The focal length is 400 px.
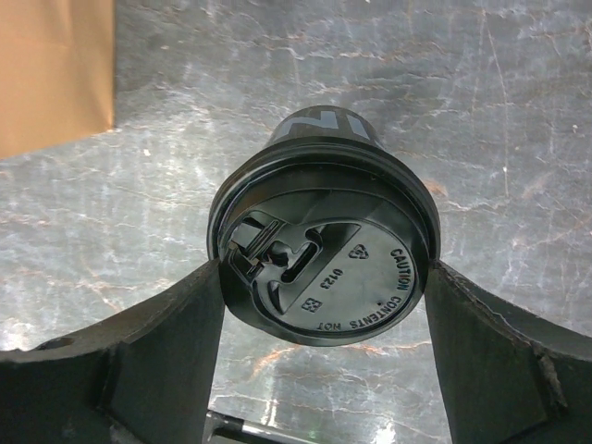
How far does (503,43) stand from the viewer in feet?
0.82

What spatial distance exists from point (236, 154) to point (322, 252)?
17.9cm

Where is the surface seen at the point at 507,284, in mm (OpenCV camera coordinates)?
(171, 50, 308)

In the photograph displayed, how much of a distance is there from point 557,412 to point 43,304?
402 millimetres

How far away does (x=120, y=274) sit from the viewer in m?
0.34

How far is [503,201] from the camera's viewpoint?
286 mm

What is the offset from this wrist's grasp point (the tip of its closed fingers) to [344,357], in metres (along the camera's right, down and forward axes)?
(0.032, 0.102, 0.199)

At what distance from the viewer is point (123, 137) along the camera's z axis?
303 millimetres

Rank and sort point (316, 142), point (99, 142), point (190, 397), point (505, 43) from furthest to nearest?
point (99, 142) > point (505, 43) > point (316, 142) > point (190, 397)

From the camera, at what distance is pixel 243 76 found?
0.28 metres

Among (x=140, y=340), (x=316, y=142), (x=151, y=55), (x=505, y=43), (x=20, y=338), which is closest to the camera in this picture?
(x=140, y=340)

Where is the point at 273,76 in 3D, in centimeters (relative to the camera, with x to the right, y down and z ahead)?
(-1.5, -9.9, 27.5)

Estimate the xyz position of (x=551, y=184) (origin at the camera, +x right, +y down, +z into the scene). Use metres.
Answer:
(0.188, -0.028, 0.277)

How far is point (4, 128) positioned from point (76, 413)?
0.653ft

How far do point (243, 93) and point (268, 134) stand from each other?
0.03 m

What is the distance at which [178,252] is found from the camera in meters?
0.33

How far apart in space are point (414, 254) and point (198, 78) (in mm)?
213

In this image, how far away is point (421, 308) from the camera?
0.32 metres

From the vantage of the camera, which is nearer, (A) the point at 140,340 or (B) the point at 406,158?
(A) the point at 140,340

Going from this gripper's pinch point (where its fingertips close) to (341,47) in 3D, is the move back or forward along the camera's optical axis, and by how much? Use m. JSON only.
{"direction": "forward", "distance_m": 0.115}

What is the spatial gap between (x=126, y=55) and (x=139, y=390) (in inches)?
10.37

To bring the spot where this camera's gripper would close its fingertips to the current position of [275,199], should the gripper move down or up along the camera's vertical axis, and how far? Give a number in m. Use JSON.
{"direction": "up", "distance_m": 0.024}

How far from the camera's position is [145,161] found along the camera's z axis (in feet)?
1.01

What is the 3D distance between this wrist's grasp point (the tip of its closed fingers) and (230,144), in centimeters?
17.4

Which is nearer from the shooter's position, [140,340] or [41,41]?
[140,340]

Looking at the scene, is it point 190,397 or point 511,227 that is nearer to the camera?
point 190,397

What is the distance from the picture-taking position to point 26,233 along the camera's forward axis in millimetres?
340
